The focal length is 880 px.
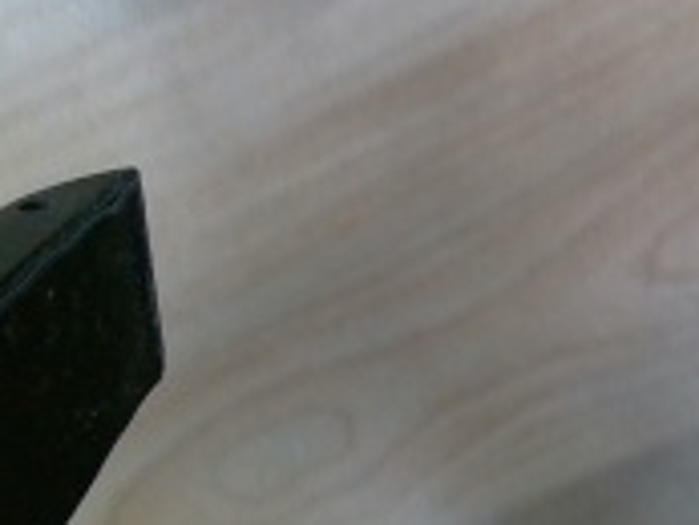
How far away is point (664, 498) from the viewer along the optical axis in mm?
143

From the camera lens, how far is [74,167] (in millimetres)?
142

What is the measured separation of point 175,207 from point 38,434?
6.8 centimetres

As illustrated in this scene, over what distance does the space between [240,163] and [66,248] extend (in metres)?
0.061

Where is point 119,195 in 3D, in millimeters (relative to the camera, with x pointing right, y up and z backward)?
(-21, 7, -87)

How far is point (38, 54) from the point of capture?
138 millimetres

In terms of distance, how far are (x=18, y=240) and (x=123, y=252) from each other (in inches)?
0.43

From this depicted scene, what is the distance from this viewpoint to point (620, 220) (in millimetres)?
131

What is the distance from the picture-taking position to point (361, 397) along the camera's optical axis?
14.6 centimetres

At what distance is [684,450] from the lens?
14.0cm

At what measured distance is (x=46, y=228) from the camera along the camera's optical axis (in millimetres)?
81

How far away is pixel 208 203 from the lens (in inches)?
5.54

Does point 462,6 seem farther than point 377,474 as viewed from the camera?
No

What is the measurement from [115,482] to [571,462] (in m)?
0.075

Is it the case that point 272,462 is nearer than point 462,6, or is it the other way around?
point 462,6

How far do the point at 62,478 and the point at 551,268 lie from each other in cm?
7.9

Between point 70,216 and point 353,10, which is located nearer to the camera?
point 70,216

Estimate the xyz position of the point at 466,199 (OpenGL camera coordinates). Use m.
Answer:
(0.018, 0.010, -0.134)

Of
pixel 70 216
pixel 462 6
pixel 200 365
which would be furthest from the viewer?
pixel 200 365

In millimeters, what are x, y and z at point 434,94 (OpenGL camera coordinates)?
(13, 25, -130)

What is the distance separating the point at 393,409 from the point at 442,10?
6.4cm

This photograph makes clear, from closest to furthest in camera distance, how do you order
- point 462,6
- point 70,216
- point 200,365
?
point 70,216
point 462,6
point 200,365

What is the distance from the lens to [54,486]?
80mm
